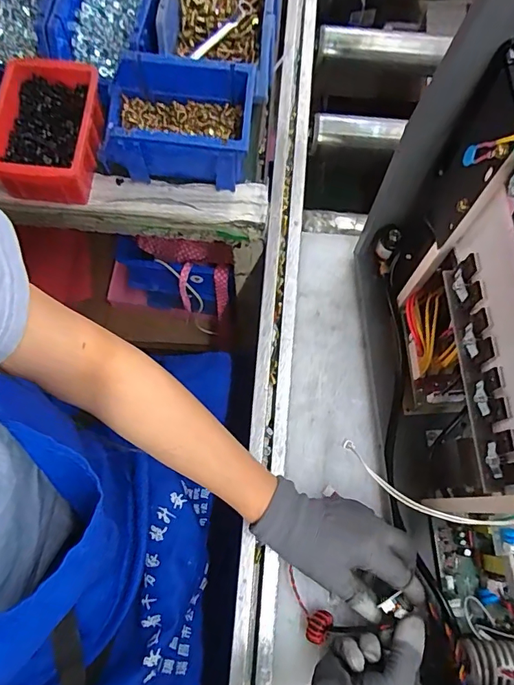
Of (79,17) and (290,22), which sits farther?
(290,22)

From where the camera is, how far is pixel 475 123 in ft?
1.17

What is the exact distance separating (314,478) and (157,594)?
0.22 m

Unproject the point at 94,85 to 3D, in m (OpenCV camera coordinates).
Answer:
(-0.178, -0.275, 0.542)

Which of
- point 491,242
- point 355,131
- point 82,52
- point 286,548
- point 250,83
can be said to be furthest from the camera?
point 355,131

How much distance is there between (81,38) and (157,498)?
0.53 m

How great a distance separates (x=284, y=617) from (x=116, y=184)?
50.8cm

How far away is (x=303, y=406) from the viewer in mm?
483

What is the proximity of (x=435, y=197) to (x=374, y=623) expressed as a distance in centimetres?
39.3

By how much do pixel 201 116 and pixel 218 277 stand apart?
219mm

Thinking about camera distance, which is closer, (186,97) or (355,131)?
(186,97)

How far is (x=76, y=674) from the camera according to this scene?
1.338ft

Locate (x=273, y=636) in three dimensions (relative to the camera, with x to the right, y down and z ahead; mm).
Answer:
(16, 286, 398)

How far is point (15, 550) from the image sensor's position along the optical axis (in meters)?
0.30

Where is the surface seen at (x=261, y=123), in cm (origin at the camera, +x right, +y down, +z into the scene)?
(0.6, -25.2, 57.2)

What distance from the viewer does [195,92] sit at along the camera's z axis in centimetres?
53.5

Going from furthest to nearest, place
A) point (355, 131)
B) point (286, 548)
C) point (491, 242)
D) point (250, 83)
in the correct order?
point (355, 131) > point (250, 83) > point (491, 242) > point (286, 548)

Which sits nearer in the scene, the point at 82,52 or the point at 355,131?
the point at 82,52

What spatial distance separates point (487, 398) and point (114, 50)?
0.55 m

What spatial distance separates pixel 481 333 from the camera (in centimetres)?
34.4

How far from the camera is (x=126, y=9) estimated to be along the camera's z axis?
57.8 cm

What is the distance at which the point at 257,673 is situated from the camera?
38.3cm

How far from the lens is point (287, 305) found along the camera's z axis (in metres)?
0.53
